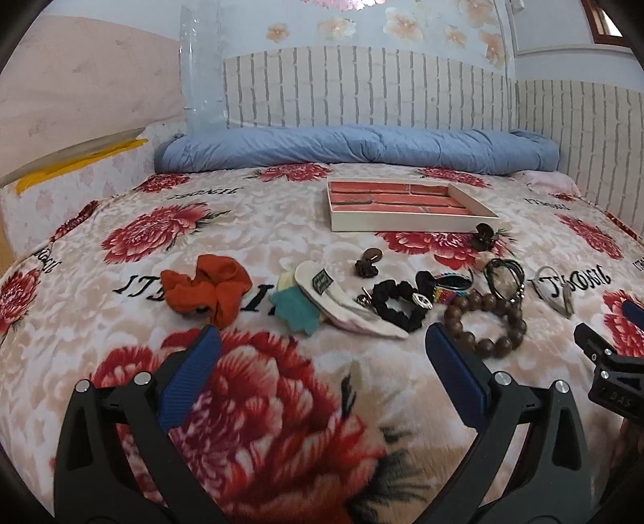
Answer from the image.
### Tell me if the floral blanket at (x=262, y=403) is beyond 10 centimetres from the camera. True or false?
true

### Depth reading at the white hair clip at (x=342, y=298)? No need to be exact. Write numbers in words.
twenty-four centimetres

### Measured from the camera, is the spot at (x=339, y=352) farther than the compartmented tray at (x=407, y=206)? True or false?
false

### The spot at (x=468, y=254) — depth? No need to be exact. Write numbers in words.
thirty-four centimetres

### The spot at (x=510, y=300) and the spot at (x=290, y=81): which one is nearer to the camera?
the spot at (x=510, y=300)

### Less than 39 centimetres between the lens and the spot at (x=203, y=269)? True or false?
true

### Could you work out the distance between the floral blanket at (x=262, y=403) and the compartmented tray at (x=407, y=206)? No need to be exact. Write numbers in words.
forty-seven centimetres

